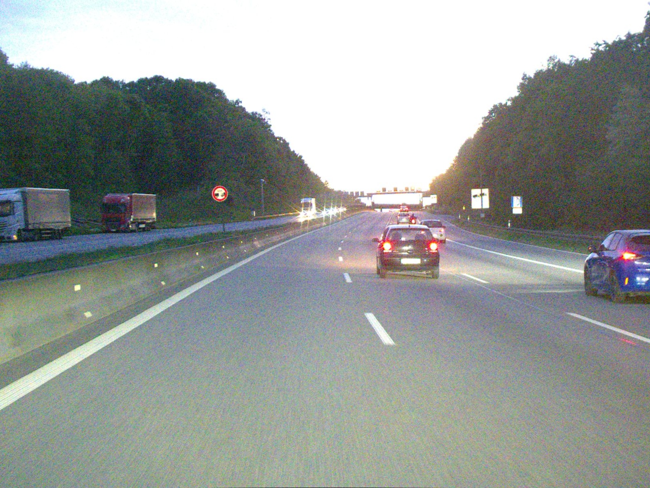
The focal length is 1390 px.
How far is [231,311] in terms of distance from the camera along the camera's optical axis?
2411 centimetres

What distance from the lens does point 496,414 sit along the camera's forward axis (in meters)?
11.3

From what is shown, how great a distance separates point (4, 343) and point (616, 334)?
884 cm

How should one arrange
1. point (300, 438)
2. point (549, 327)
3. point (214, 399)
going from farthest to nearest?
point (549, 327) → point (214, 399) → point (300, 438)

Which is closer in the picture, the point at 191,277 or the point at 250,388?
the point at 250,388

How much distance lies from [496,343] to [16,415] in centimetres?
837

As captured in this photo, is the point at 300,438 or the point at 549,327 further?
the point at 549,327

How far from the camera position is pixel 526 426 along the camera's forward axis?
10.6 m

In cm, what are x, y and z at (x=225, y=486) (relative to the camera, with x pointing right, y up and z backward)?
(-58, -141, -815)

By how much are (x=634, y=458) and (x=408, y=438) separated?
170 cm

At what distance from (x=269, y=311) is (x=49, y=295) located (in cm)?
702

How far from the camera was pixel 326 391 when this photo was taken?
12751mm

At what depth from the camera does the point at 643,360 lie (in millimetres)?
15906

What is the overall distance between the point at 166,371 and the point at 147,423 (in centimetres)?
377

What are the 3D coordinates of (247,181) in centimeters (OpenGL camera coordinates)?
(-374, 298, -6718)

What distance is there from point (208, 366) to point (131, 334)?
4086 millimetres

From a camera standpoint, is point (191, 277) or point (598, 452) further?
point (191, 277)

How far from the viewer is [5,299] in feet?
49.9

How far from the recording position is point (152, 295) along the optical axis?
87.8 feet

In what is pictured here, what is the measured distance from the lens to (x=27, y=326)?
16006mm

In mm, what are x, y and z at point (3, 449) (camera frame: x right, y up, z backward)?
(-2168, -1373, -9373)

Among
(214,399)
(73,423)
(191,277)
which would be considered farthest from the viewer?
(191,277)

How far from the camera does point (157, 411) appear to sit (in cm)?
1136
